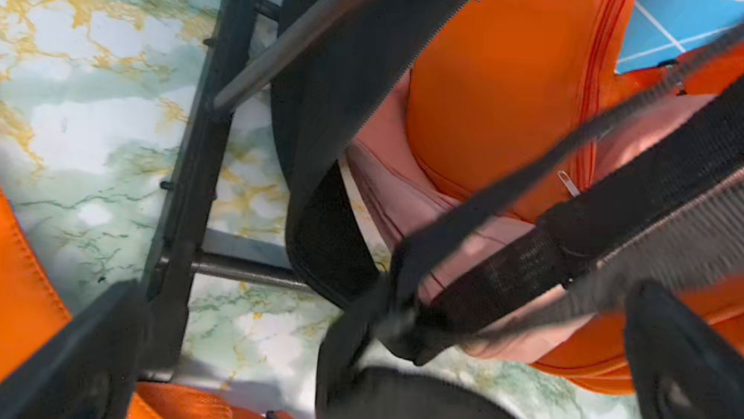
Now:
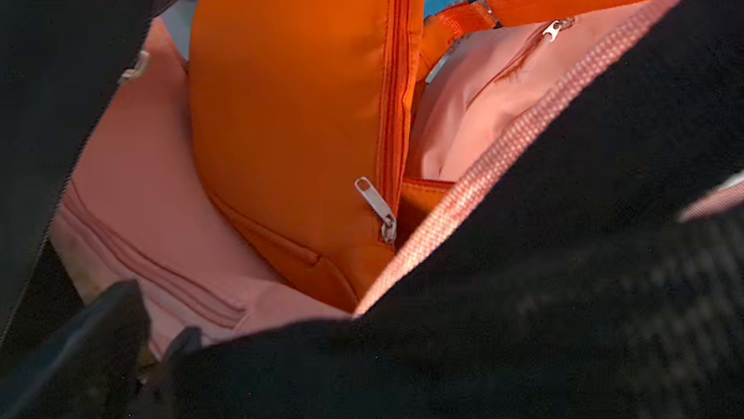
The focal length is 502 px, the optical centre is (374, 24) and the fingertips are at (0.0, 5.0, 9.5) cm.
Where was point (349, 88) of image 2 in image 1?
[544, 110]
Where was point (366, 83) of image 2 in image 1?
[560, 109]
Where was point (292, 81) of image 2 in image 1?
[498, 95]
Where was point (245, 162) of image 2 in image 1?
[453, 147]
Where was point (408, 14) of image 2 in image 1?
[603, 65]
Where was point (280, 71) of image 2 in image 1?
[489, 86]
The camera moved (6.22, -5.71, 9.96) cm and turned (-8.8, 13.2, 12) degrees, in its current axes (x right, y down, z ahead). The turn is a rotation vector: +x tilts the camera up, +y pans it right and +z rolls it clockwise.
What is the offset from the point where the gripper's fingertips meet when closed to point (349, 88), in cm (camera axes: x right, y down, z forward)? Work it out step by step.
Match in image 1: (544, 110)
Lens distortion: small
With the camera's turn undone = (544, 110) rotated by (8.8, -13.2, -12) degrees = (427, 7)
Shift in y = 7 - 88 = -81 px
Pixels from centre = 7 - 24 = -17 px
Depth = (focal length * move down - pixels from centre * move ahead) / shift = (502 * (-5.71) - (-17) * 9.96) / (-81) = (-2866.42 - (-169.32)) / (-81) = -2697.1 / (-81) = 33.3 cm
Right of the camera: about -1.6 cm
Down from the camera: about 4.0 cm
From the fingertips = (right, down, depth) - fingertips = (-1.6, 4.0, 33.3) - (0.0, 5.0, 9.5) = (-1.6, -1.0, 23.8) cm
If I closed now, would that point be between the fingertips? no
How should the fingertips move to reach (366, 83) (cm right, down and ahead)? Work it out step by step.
Match in image 1: (560, 109)
Lens distortion: small
With the camera's turn undone = (560, 109) rotated by (8.8, -13.2, -12) degrees = (441, 3)
Shift in y = 3 - 83 = -80 px
Pixels from centre = 3 - 24 = -21 px
Depth = (focal length * move down - pixels from centre * move ahead) / shift = (502 * (-5.71) - (-21) * 9.96) / (-80) = (-2866.42 - (-209.16)) / (-80) = -2657.26 / (-80) = 33.2 cm
Right of the camera: about -0.5 cm
Down from the camera: about 3.6 cm
From the fingertips = (right, down, depth) - fingertips = (-0.5, 3.6, 33.2) - (0.0, 5.0, 9.5) = (-0.5, -1.4, 23.7) cm
If I closed now, would that point be between the fingertips? no
